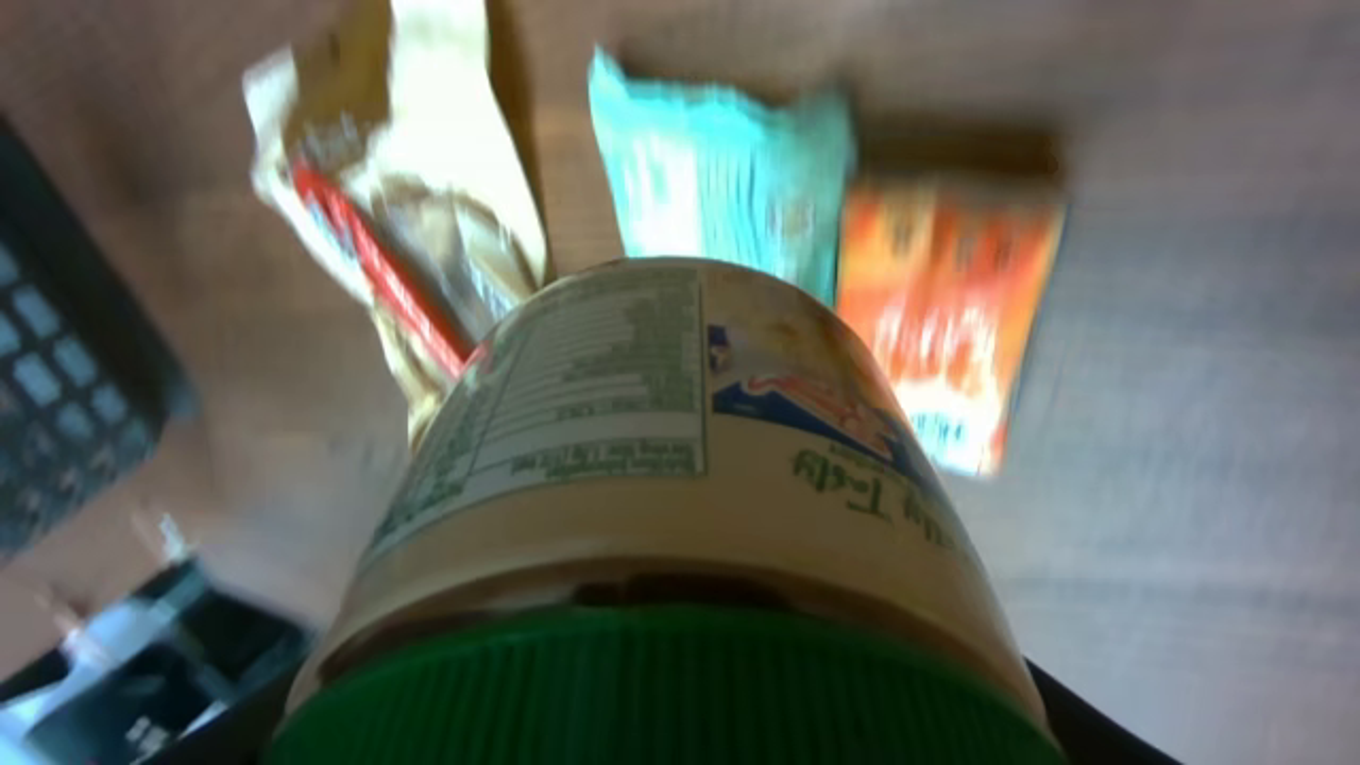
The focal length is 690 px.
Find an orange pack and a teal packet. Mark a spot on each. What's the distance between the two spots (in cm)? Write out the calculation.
Orange pack: pixel (946, 241), depth ~ 16.7 cm
Teal packet: pixel (729, 168), depth ~ 18.0 cm
Offset in the image plane ~ 5.6 cm
Depth offset = 18.0 - 16.7 = 1.3 cm
Distance = sqrt(offset in the image plane**2 + depth offset**2) = sqrt(5.6**2 + 1.3**2) = 5.7 cm
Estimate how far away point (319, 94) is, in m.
0.257
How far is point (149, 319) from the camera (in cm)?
48.2
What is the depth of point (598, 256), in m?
0.255
